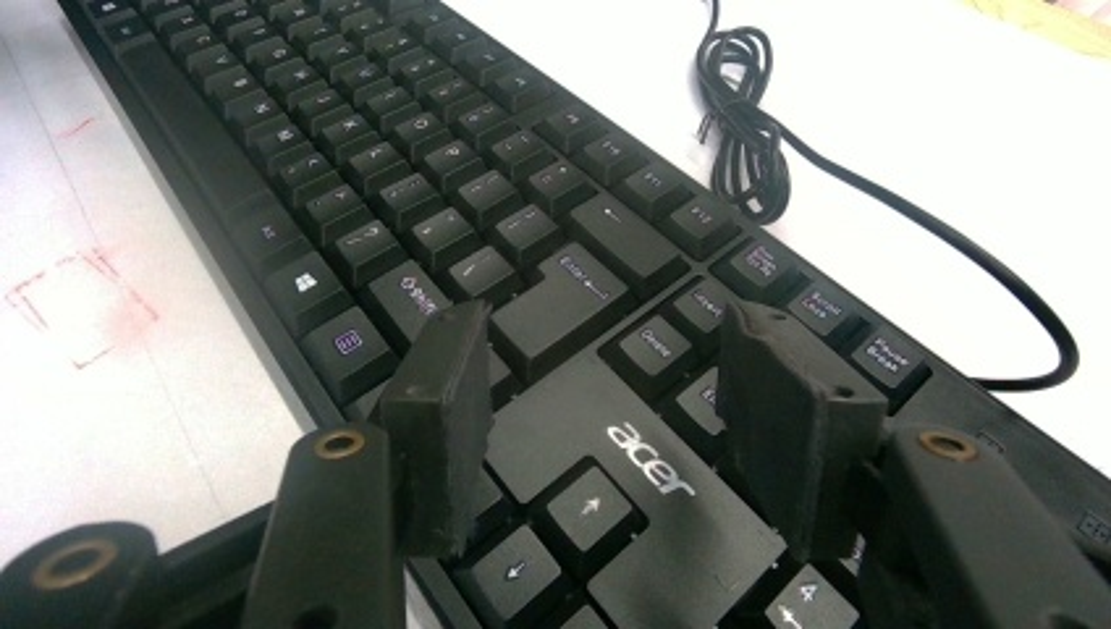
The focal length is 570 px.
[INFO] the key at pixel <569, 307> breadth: 2.0 cm.
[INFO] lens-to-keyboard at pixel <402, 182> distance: 17.0 cm.
